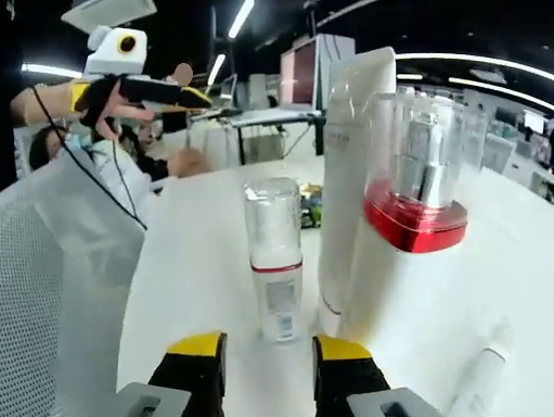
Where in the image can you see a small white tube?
[478,383]

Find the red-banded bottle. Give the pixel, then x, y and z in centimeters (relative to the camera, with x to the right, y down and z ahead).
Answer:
(414, 187), at (4.5, -0.8, 6.5)

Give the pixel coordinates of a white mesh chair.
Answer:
(20, 316)

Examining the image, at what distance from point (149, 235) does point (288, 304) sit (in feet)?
0.919

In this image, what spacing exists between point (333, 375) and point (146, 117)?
0.336m

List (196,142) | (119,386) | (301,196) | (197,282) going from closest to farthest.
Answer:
(119,386), (197,282), (301,196), (196,142)

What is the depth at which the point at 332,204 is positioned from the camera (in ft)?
0.425

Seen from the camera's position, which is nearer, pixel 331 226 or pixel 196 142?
pixel 331 226

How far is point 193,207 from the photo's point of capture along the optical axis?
392mm

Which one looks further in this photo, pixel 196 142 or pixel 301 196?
pixel 196 142

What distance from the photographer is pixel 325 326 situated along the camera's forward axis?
16.0 centimetres

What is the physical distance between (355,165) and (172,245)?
0.867ft

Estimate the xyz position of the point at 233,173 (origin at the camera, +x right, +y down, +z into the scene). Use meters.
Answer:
(-0.107, -0.089, 0.561)

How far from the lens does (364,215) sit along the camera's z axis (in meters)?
0.086

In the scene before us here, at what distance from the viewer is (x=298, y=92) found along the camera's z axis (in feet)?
2.353

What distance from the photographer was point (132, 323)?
0.167 m

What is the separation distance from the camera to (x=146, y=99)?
23.9cm

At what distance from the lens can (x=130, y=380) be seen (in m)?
0.113

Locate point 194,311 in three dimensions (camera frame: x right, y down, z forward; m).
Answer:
(-0.076, 0.094, 0.187)

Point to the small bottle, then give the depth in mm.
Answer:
(277,275), 117 mm

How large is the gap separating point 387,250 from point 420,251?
0.012m
